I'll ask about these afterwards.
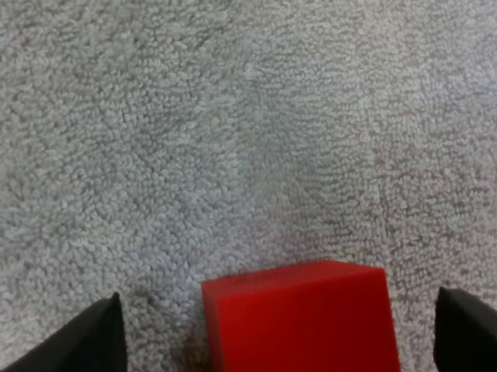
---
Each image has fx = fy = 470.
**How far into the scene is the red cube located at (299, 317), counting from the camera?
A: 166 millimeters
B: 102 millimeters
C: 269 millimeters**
B

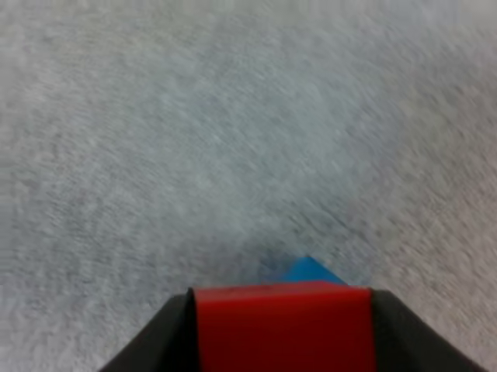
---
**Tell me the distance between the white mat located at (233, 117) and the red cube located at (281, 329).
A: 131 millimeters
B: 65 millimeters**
A

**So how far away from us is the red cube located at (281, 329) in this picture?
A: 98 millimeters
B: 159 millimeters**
A

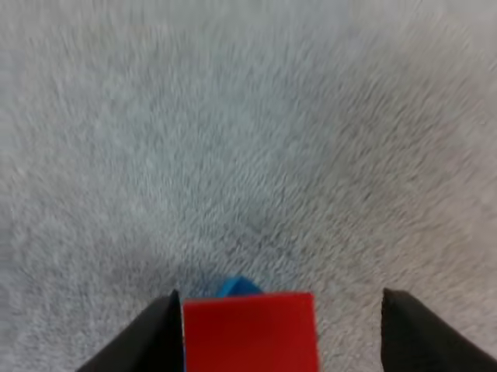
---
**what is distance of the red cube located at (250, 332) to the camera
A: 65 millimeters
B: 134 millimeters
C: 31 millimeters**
B

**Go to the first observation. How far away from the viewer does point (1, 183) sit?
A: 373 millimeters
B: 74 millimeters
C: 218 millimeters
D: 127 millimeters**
D

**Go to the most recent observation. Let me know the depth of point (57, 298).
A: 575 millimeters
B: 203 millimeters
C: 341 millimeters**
B

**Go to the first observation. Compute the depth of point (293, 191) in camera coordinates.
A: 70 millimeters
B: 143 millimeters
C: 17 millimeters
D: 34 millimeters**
B

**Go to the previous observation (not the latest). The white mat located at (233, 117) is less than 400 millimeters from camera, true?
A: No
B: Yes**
B

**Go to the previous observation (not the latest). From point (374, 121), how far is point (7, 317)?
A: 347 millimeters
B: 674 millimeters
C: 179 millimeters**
C

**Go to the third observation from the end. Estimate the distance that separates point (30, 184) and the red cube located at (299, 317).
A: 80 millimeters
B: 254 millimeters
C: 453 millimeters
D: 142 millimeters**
A

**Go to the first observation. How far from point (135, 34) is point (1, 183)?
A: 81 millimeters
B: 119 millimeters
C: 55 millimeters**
C

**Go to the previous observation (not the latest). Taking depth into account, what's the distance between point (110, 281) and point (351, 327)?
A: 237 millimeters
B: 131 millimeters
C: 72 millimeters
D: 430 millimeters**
B

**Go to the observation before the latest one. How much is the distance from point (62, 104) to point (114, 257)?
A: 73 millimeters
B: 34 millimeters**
A

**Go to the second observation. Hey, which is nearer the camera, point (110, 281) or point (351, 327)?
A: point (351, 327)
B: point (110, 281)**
A

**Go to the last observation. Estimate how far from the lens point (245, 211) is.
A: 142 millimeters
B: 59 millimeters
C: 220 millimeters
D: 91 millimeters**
C

